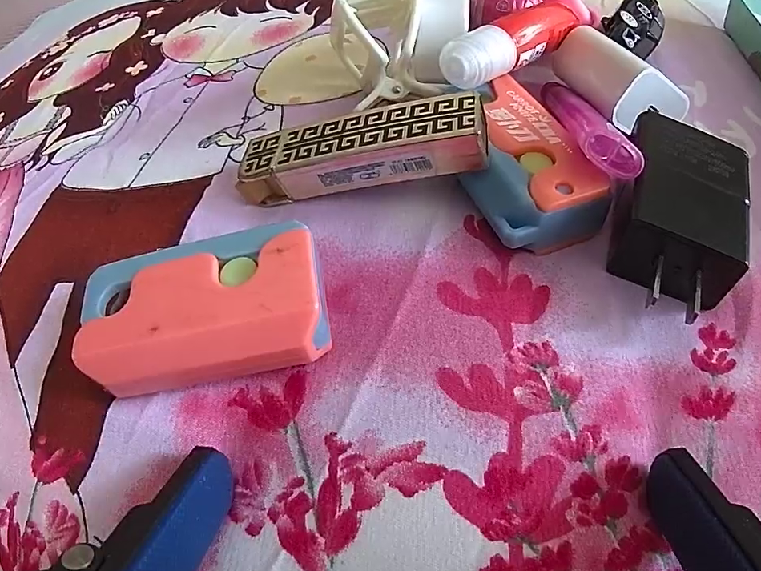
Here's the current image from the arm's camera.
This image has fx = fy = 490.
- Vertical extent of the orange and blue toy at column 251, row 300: 0.017 m
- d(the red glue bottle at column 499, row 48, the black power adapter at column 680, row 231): 0.086 m
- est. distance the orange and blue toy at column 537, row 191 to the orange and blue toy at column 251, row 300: 0.081 m
